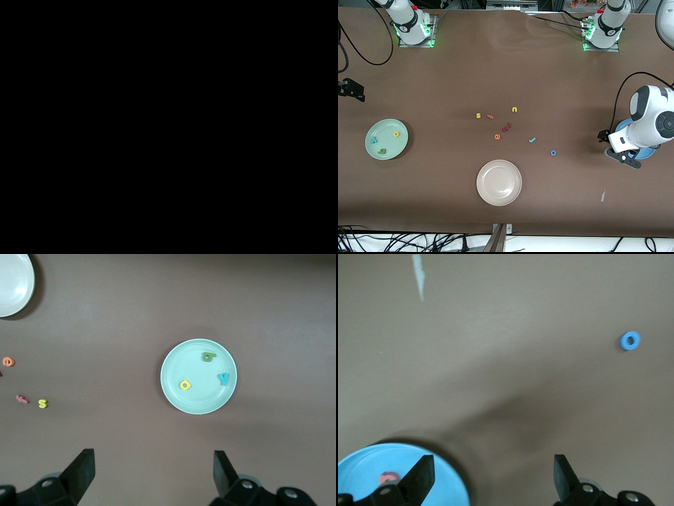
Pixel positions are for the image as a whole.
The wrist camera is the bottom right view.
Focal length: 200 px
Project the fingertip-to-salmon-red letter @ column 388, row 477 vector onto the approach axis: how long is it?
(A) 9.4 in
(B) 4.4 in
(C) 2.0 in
B
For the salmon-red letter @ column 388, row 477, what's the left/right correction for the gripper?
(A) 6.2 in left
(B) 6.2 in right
A
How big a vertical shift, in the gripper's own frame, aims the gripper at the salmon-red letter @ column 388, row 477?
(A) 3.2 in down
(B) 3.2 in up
A
